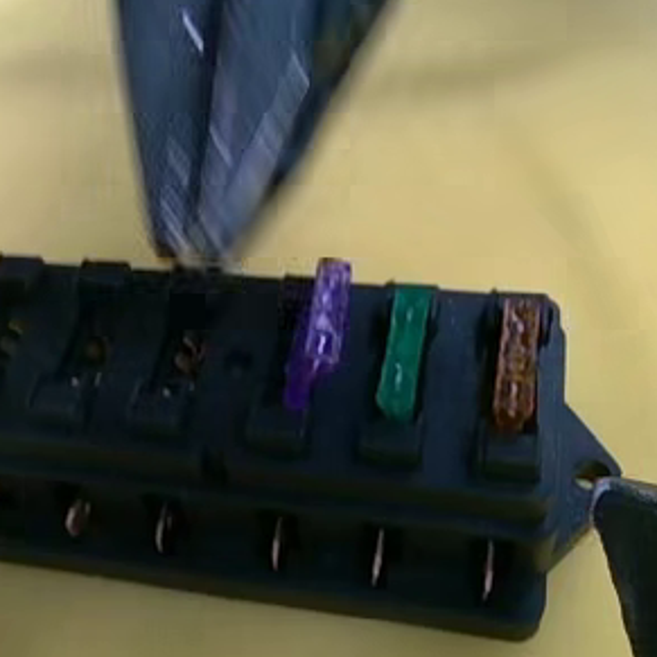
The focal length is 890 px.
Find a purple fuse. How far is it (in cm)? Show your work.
Location: (317, 330)
Opposite edges: (298, 410), (345, 261)
Size in pixels = √((345 − 298)² + (410 − 261)²) = 156 px
Real size ≈ 2.3 cm
Distance = focal length × real size / size in pixels = 890 × 2.3 / 156 = 13.1 cm
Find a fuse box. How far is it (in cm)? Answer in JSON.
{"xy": [253, 448], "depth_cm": 12.3}
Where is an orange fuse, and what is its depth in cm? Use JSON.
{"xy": [518, 362], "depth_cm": 12.2}
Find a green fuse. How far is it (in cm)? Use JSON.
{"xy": [409, 344], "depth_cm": 12.5}
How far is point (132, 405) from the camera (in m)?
0.129
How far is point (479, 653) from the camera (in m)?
0.131
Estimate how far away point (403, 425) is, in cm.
12.0
